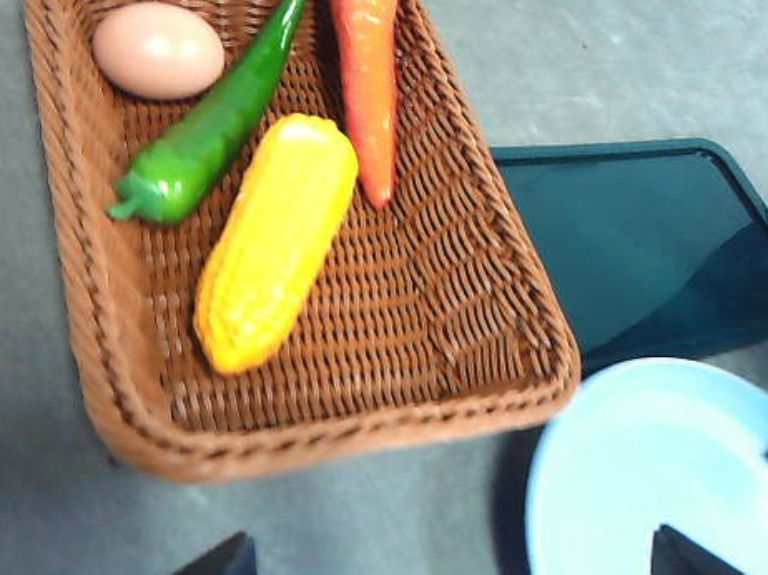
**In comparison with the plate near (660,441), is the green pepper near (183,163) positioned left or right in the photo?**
Left.

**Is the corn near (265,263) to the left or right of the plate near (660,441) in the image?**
Left.

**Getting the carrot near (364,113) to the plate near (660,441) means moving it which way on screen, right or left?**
Right.

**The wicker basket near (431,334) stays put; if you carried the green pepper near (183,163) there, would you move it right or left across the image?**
Right.

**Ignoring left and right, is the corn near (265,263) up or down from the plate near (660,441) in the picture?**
Up.

